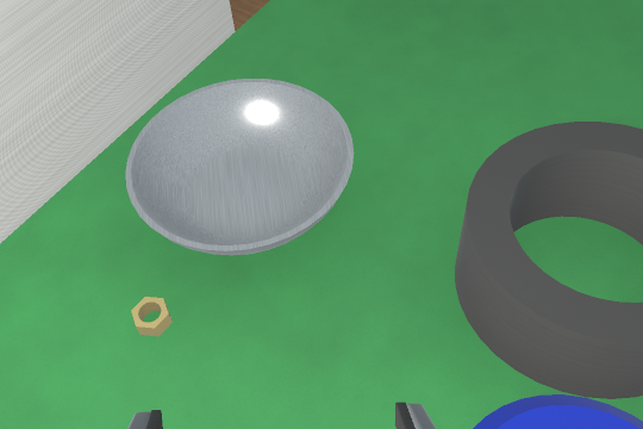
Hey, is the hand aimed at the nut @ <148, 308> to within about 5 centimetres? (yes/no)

no

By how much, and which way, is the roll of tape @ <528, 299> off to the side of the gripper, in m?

right 0.096 metres

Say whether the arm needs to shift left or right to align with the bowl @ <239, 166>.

left

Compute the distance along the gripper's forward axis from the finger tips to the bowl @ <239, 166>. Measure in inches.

9.0 inches

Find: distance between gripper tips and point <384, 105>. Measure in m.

0.269 metres

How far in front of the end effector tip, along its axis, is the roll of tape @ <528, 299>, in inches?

3.9 inches

